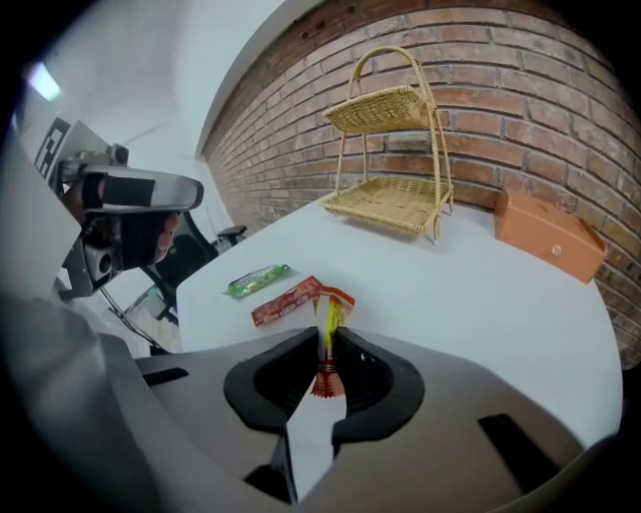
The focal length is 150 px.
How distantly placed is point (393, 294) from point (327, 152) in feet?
1.81

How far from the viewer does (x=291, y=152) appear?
0.61m

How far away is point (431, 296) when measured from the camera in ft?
0.51

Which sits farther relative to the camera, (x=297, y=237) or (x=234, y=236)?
(x=234, y=236)

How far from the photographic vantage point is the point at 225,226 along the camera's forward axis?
88.30 inches

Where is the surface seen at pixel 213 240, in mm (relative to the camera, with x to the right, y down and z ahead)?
(-1903, -236, 2159)

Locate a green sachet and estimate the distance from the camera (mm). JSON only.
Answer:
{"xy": [255, 280], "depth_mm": 214}

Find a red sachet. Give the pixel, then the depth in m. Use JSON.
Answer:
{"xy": [285, 302], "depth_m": 0.173}

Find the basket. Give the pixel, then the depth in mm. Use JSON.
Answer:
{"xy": [393, 199], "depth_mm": 351}

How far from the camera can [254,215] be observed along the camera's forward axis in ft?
4.48

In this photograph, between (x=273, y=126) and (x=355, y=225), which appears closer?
(x=355, y=225)

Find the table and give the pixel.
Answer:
(481,302)

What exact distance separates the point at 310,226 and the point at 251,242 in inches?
6.06

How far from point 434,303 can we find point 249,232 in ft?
6.72

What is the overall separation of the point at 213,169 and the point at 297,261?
2.28m

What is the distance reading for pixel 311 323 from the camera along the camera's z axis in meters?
0.16

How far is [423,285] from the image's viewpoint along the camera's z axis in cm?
17.1

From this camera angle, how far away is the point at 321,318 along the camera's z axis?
107 mm

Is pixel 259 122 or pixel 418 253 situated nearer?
pixel 418 253

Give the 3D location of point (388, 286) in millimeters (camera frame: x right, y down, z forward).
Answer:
(76, 39, 182)

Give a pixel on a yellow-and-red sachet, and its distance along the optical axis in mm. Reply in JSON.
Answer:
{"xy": [330, 312], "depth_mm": 108}

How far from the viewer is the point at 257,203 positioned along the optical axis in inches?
45.90
